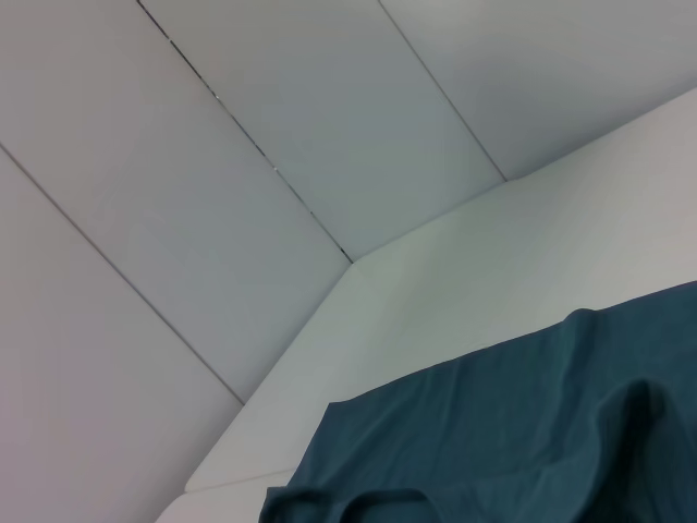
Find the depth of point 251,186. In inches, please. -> 52.8 inches
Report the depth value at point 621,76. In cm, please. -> 96.5 centimeters
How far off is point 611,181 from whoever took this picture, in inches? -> 33.1 inches
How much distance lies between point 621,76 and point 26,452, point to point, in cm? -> 102.1 centimeters
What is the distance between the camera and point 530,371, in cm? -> 58.8 centimeters
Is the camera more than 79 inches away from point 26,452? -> nope
